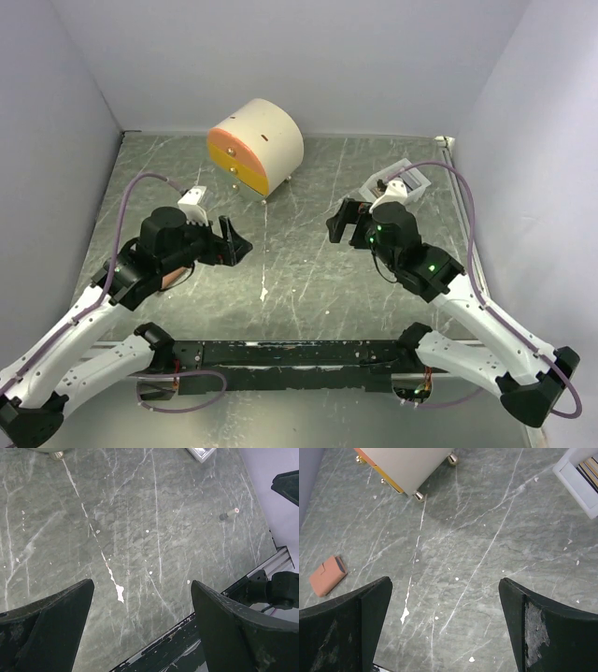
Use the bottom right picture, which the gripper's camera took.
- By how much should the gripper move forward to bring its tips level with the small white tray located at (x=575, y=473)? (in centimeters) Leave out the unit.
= 23.6
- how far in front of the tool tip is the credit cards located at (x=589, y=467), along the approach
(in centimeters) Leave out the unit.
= 26.2
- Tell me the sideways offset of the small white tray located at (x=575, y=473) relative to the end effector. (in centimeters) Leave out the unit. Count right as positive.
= 21.7
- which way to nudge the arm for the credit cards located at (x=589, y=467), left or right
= right
